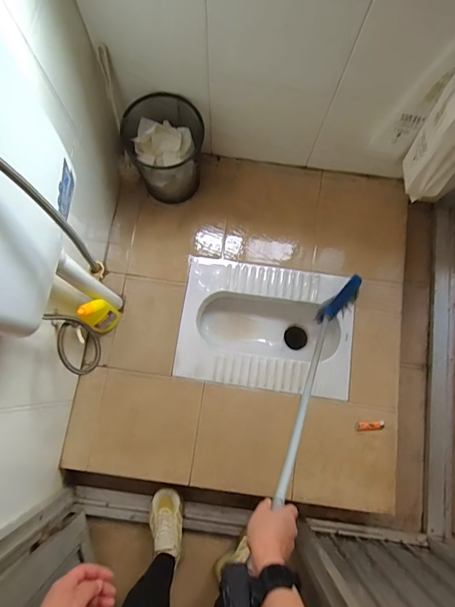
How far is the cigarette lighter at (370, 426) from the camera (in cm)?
111.8
